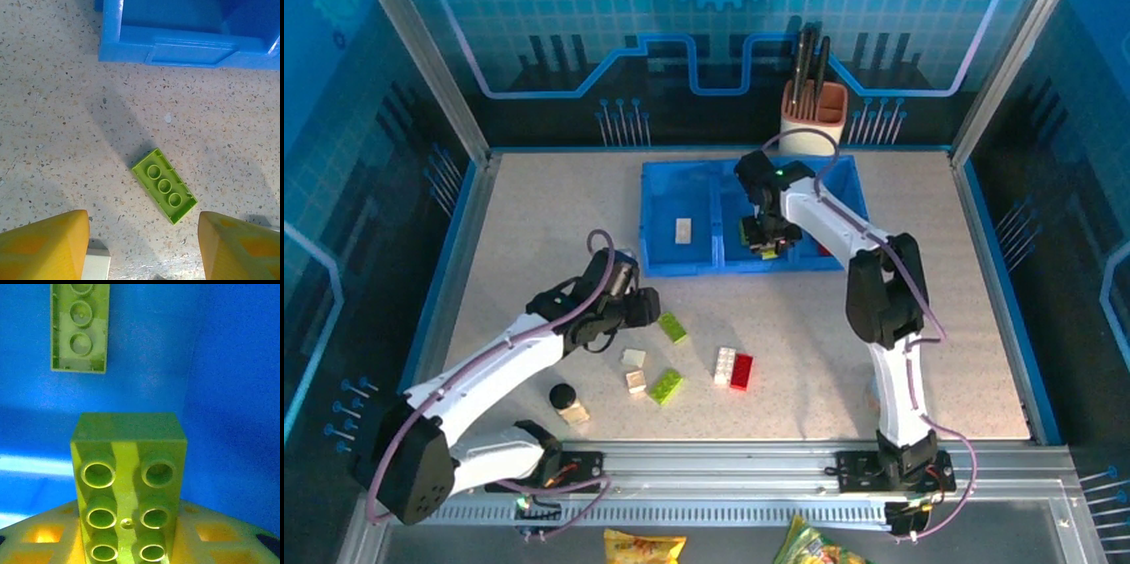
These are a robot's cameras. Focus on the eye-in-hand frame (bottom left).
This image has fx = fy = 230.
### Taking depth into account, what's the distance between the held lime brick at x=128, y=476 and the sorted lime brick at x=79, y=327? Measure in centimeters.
9.9 cm

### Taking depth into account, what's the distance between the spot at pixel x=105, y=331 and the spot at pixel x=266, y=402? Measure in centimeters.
9.1 cm

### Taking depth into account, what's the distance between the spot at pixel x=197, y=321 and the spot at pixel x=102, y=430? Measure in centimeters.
11.1 cm

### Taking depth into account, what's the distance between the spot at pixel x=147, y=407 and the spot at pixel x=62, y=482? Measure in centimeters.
7.3 cm

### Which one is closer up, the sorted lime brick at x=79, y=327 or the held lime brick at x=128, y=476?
the held lime brick

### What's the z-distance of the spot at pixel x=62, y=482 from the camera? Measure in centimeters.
14.2 cm

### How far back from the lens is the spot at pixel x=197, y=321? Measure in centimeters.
14.3 cm

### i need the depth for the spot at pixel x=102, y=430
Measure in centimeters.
6.6 cm

